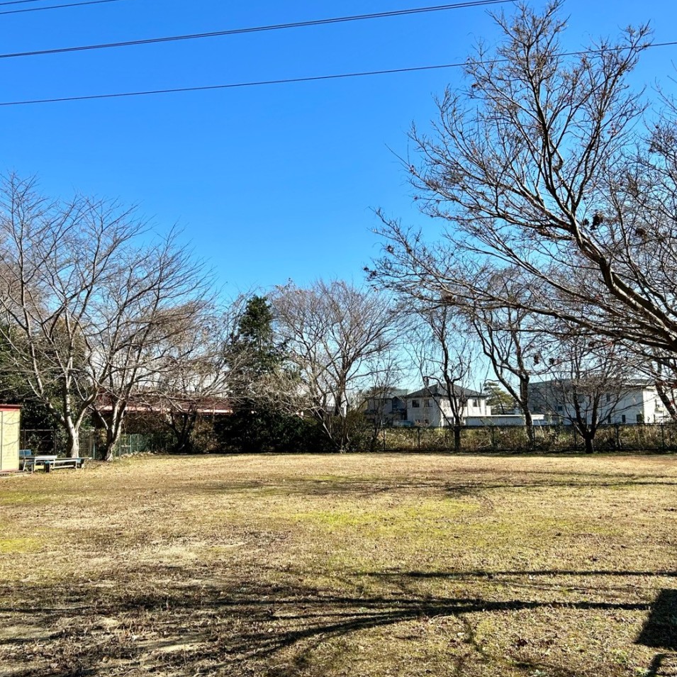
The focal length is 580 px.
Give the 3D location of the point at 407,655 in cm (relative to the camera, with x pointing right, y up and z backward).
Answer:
(41, -189, -344)

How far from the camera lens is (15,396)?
744 inches

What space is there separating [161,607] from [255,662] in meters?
1.31

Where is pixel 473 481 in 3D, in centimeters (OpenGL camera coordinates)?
(308, -329, -1326)

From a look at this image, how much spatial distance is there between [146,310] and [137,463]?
5.58 metres

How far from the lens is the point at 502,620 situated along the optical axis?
403 cm

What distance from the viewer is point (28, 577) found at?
5.14 metres

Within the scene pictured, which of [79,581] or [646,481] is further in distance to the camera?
[646,481]

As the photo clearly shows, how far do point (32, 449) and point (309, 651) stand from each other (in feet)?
65.2

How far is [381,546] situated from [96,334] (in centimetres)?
1485

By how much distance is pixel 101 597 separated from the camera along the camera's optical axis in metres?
4.56

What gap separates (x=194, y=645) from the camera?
11.8 feet

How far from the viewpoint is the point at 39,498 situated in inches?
422

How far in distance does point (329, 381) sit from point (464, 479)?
14282mm

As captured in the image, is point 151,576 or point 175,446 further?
point 175,446

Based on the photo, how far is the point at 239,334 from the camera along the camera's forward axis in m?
27.8

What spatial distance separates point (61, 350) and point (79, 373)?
3.06ft

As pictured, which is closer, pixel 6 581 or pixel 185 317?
pixel 6 581

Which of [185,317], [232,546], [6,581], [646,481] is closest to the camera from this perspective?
[6,581]

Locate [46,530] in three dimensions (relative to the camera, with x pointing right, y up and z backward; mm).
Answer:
(-3804, -2503, -7436)

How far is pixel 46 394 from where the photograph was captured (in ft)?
62.0

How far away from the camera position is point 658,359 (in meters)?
4.89

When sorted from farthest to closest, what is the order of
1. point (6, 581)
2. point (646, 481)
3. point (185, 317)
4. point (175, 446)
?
point (175, 446) → point (185, 317) → point (646, 481) → point (6, 581)
